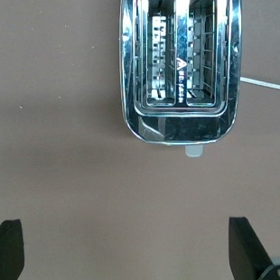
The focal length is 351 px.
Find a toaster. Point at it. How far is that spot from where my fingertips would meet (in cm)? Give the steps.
Where the fingertips would meet: at (126, 224), depth ≈ 16.4 cm
Toaster: at (180, 48), depth ≈ 44.3 cm
Forward = object depth - fingertip depth = 44.3 - 16.4 = 27.9 cm
Right of the fingertips ≈ 5.0 cm
Down from the fingertips ≈ -12.1 cm
Straight-line distance = sqrt(forward^2 + right^2 + down^2) = sqrt(27.9^2 + 5.0^2 + (-12.1)^2) = 30.8 cm
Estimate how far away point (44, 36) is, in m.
0.622
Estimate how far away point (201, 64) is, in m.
0.496
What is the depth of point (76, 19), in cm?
61.8
